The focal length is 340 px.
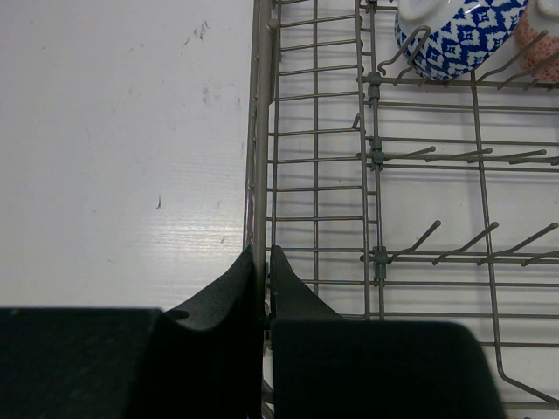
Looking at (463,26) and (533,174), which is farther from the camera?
(533,174)

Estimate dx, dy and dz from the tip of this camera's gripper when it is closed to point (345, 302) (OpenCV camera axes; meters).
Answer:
(0.073, 0.072, 0.189)

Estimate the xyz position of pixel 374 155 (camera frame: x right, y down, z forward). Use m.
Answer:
(0.099, -0.057, 0.351)

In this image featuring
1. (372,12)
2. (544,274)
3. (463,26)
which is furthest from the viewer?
(372,12)

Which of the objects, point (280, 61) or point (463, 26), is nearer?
point (463, 26)

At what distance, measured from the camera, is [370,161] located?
1.200ft

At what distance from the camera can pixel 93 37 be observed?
0.406 meters

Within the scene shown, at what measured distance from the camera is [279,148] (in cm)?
37.3

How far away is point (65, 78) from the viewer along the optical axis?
1.297ft

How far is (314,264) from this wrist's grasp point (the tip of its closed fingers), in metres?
0.201

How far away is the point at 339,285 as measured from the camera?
34.2 cm

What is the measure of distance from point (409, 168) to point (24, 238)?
418 mm

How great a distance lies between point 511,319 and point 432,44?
10.95 inches

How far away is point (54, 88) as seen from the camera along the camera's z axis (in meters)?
0.393

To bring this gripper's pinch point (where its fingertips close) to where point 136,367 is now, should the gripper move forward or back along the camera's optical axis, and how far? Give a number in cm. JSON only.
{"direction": "back", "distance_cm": 11.8}

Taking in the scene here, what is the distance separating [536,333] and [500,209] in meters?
0.129

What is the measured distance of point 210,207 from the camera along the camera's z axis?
0.367m

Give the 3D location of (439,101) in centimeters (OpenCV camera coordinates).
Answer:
(18.3, -12.5, 38.5)

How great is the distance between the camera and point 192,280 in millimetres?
351

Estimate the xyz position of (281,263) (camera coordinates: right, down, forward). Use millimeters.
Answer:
(1, 18, 117)

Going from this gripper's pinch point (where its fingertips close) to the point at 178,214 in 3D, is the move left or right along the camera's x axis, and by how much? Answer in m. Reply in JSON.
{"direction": "left", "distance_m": 0.100}

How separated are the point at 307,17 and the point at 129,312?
444 mm

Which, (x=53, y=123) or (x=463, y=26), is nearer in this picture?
(x=463, y=26)

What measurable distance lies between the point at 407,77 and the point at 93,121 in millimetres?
359

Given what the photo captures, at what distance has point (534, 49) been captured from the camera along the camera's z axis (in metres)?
0.313

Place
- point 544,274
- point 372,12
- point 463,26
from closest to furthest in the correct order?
point 463,26 → point 544,274 → point 372,12

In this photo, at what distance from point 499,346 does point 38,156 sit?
52.0 cm
